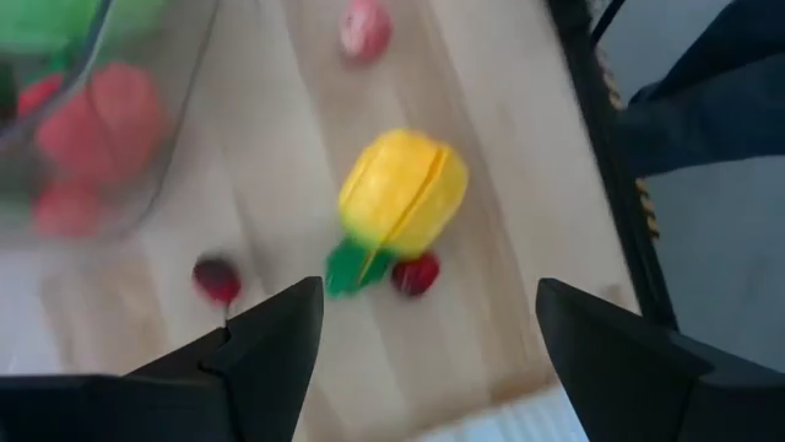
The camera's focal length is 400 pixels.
**A crop window is centered on the dark cherry seen at [216, 278]. To re-center it on the red berry, which way should it slide, left or right?**
Right

**Using top-left origin pixel coordinates, which of the yellow fruit seen at [402, 193] or the red berry has the minimum vertical coordinate?**
The yellow fruit

**If the image were flipped left-to-right, on which side of the yellow fruit seen at [402, 193] would the dark cherry seen at [216, 278] be, left or right?**
Right

